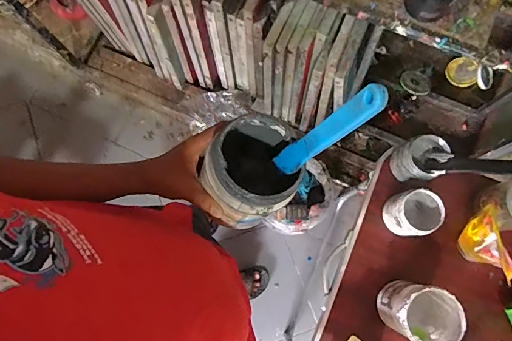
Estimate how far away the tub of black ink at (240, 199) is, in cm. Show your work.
Edge pixels: (206, 192), (296, 131)
Real span ≈ 12.3 cm
Span in the image = √((296 - 206)² + (192 - 131)²) = 109 px
Focal length ≈ 390 px
Distance = focal length × real span / span in the image = 390 × 12.3 / 109 = 44.0 cm
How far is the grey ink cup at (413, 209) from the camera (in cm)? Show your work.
Edge pixels: (381, 213), (445, 213)
Real span ≈ 12.2 cm
Span in the image = 445 - 381 = 64 px
Distance = focal length × real span / span in the image = 390 × 12.2 / 64 = 74.3 cm
